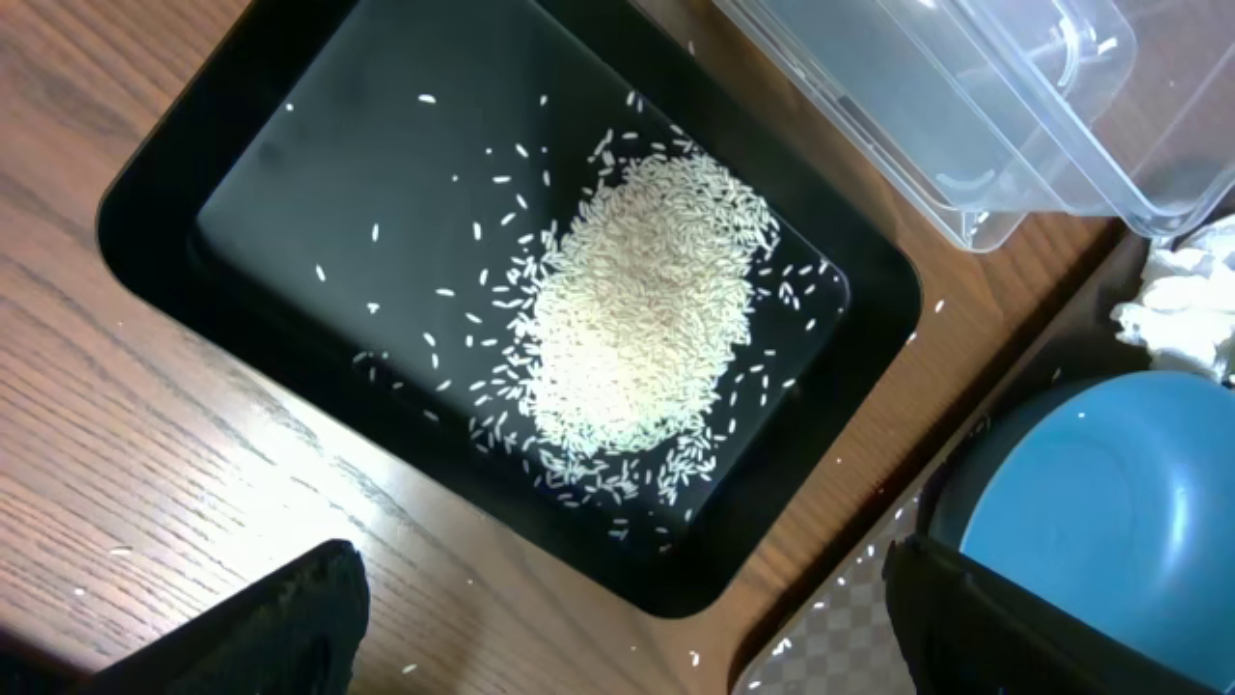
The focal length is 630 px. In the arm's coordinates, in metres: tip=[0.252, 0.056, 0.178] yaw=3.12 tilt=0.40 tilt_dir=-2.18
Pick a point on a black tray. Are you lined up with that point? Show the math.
Black tray: pixel (301, 151)
Spot straight below the gripper: (522, 375)
Offset right in the image ≈ -0.086 m
Offset up in the image ≈ 0.091 m
Image right, in the arm's axes = (cos(yaw), sin(yaw)) = (cos(3.12), sin(3.12)) = (-1.000, 0.022)
Image up, in the arm's axes = (-sin(yaw), cos(yaw)) = (-0.022, -1.000)
Move = offset right × image right + offset up × image up = -0.086 × (-1.000, 0.022) + 0.091 × (-0.022, -1.000) = (0.084, -0.093) m
Target = tip + move = (0.252, 0.056) + (0.084, -0.093) = (0.336, -0.037) m
Distance to move = √(0.084² + (-0.093)²) = 0.125 m
Lined up (within 0.02 m)? 0.125 ≥ 0.02, so no
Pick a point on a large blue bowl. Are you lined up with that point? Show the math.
Large blue bowl: pixel (1100, 524)
Spot straight below the gripper: (522, 375)
Offset right in the image ≈ 0.320 m
Offset up in the image ≈ -0.092 m
Image right, in the arm's axes = (cos(yaw), sin(yaw)) = (cos(3.12), sin(3.12)) = (-1.000, 0.022)
Image up, in the arm's axes = (-sin(yaw), cos(yaw)) = (-0.022, -1.000)
Move = offset right × image right + offset up × image up = 0.320 × (-1.000, 0.022) + (-0.092) × (-0.022, -1.000) = (-0.318, 0.099) m
Target = tip + move = (0.252, 0.056) + (-0.318, 0.099) = (-0.066, 0.155) m
Distance to move = √((-0.318)² + 0.099²) = 0.333 m
Lined up (within 0.02 m)? 0.333 ≥ 0.02, so no
